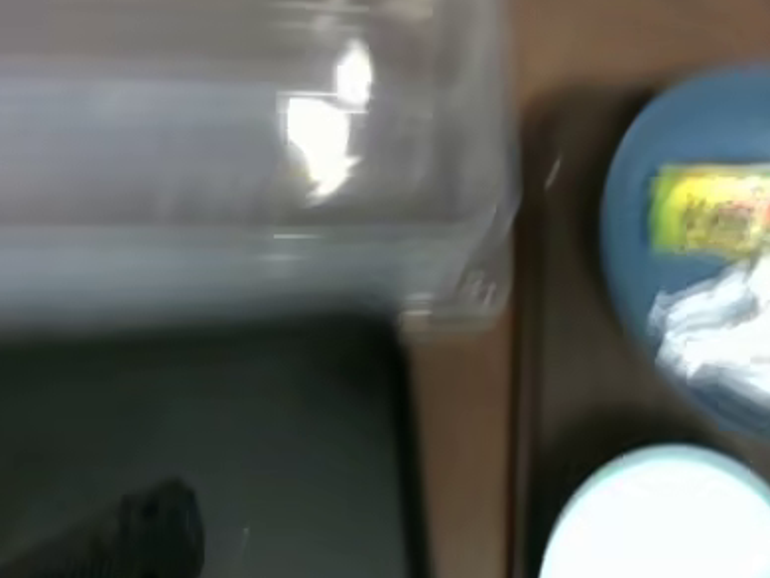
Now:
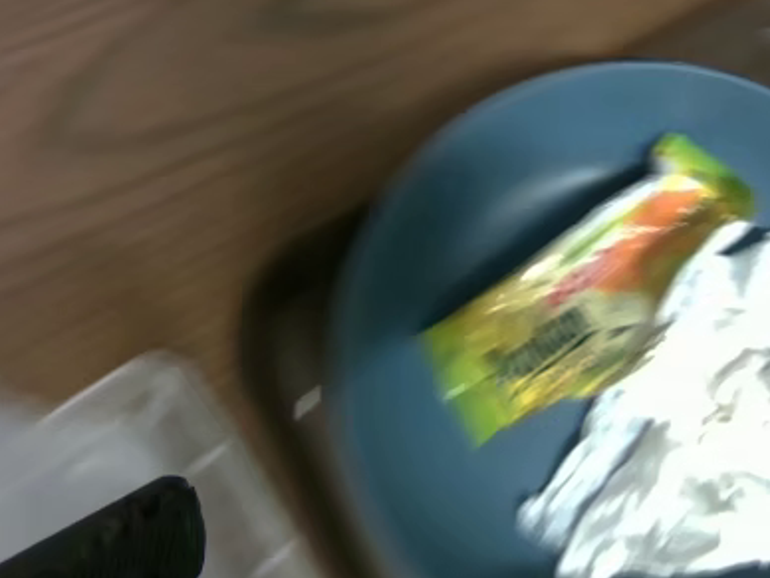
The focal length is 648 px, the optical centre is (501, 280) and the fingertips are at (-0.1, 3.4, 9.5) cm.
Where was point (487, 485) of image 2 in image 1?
[648, 275]
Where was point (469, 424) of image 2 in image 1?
[656, 238]
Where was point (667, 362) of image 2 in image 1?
out of view
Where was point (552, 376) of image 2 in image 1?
[716, 239]
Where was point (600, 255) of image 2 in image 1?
out of view
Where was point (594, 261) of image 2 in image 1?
out of view
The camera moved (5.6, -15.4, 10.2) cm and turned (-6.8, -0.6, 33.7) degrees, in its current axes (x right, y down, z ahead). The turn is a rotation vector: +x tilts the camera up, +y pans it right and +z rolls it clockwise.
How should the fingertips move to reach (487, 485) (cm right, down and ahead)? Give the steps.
Match in image 1: (648, 275)
Lens distortion: small
Without the rotation = (648, 275) rotated by (6.8, 0.6, -33.7) degrees = (607, 117)
Parallax in y = 117 - 485 = -368 px
Pixels from centre = 117 - 280 = -163 px
Depth = (focal length × move down - pixels from centre × move ahead) / parallax = (648 × (-15.4) - (-163) × 10.2) / (-368) = (-9979.2 - (-1662.6)) / (-368) = -8316.6 / (-368) = 22.6 cm
Right of the camera = (x - centre x) × depth / focal length = (487 - 501) × 22.6 / 648 = -0.5 cm
Down from the camera = (y - centre y) × depth / focal length = (485 - 280) × 22.6 / 648 = 7.1 cm
From the fingertips = (right, down, depth) - fingertips = (-0.5, 7.1, 22.6) - (-0.1, 3.4, 9.5) = (-0.4, 3.7, 13.1) cm
Between the fingers? no
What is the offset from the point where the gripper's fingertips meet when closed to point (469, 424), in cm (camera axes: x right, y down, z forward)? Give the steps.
Match in image 1: (656, 238)
Lens distortion: small
Without the rotation = (656, 238) rotated by (6.8, 0.6, -33.7) degrees = (593, 80)
Parallax in y = 80 - 424 = -344 px
Pixels from centre = 80 - 280 = -200 px
Depth = (focal length × move down - pixels from centre × move ahead) / parallax = (648 × (-15.4) - (-200) × 10.2) / (-344) = (-9979.2 - (-2040)) / (-344) = -7939.2 / (-344) = 23.1 cm
Right of the camera = (x - centre x) × depth / focal length = (469 - 501) × 23.1 / 648 = -1.1 cm
Down from the camera = (y - centre y) × depth / focal length = (424 - 280) × 23.1 / 648 = 5.1 cm
From the fingertips = (right, down, depth) - fingertips = (-1.1, 5.1, 23.1) - (-0.1, 3.4, 9.5) = (-1.0, 1.7, 13.6) cm
Between the fingers? no
